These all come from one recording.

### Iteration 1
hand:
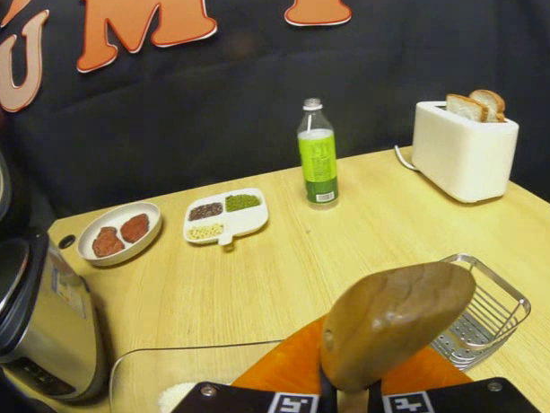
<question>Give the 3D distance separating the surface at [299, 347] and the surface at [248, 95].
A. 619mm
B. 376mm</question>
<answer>A.</answer>
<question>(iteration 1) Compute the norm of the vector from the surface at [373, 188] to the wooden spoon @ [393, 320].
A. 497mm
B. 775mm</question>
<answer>A.</answer>
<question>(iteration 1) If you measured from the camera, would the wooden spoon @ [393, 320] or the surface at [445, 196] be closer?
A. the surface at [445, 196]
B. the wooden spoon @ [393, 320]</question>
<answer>B.</answer>

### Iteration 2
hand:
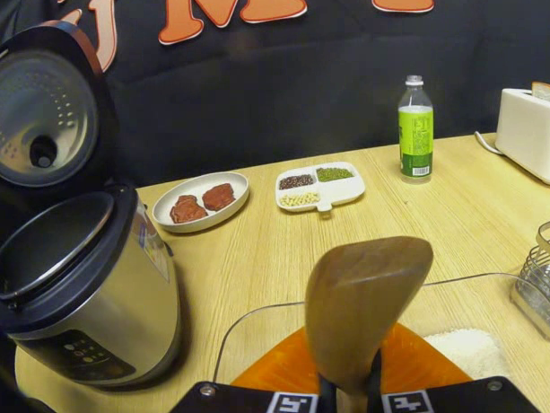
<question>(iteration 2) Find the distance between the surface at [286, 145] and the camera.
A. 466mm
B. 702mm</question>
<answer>B.</answer>
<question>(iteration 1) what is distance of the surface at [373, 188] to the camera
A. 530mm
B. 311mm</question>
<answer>A.</answer>
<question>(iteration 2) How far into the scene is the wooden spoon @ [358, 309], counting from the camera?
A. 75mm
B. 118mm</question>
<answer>A.</answer>
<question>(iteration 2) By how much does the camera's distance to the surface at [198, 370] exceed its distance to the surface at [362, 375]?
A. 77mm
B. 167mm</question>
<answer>B.</answer>
